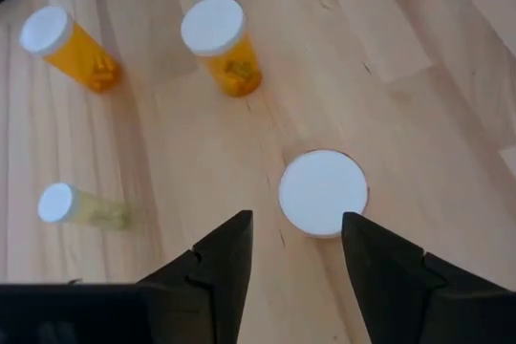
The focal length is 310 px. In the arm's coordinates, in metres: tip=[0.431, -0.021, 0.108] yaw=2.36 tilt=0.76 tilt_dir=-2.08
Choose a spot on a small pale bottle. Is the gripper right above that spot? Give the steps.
Small pale bottle: at (68, 204)
Spot straight below the gripper: (331, 262)
Error right in the image ≈ -0.157 m
Error up in the image ≈ 0.032 m
Image right, in the arm's axes = (cos(yaw), sin(yaw)) = (cos(2.36), sin(2.36)) = (-0.710, 0.704)
Image up, in the arm's axes = (-sin(yaw), cos(yaw)) = (-0.704, -0.710)
Move = error right × image right + error up × image up = -0.157 × (-0.710, 0.704) + 0.032 × (-0.704, -0.710) = (0.089, -0.133) m
Target = tip + move = (0.431, -0.021) + (0.089, -0.133) = (0.520, -0.154) m
Length of the move = √(0.089² + (-0.133)²) = 0.160 m
Lined up (within 0.02 m)? 0.160 ≥ 0.02, so no
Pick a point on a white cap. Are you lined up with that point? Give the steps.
White cap: at (214, 19)
Spot straight below the gripper: (331, 262)
Error right in the image ≈ -0.062 m
Error up in the image ≈ 0.153 m
Image right, in the arm's axes = (cos(yaw), sin(yaw)) = (cos(2.36), sin(2.36)) = (-0.710, 0.704)
Image up, in the arm's axes = (-sin(yaw), cos(yaw)) = (-0.704, -0.710)
Move = error right × image right + error up × image up = -0.062 × (-0.710, 0.704) + 0.153 × (-0.704, -0.710) = (-0.064, -0.152) m
Target = tip + move = (0.431, -0.021) + (-0.064, -0.152) = (0.367, -0.173) m
Length of the move = √((-0.064)² + (-0.152)²) = 0.165 m
Lined up (within 0.02 m)? 0.165 ≥ 0.02, so no
